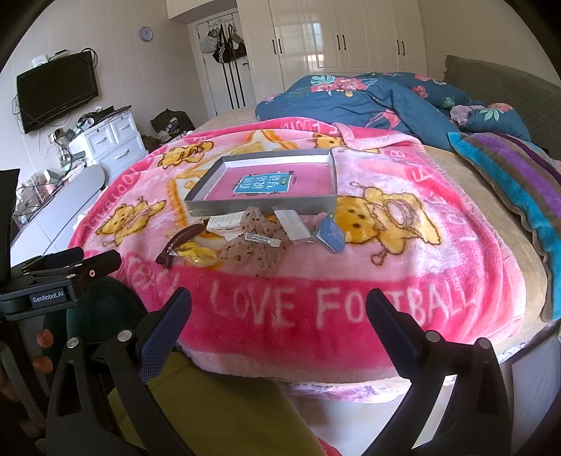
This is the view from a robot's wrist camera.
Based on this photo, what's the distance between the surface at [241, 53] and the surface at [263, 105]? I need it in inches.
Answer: 101.4 inches
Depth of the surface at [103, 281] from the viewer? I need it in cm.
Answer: 23.6 centimeters
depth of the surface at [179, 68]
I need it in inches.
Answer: 85.4 inches
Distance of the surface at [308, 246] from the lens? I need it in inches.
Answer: 12.6 inches
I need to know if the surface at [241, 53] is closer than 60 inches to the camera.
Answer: nope
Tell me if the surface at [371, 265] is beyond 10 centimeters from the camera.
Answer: yep
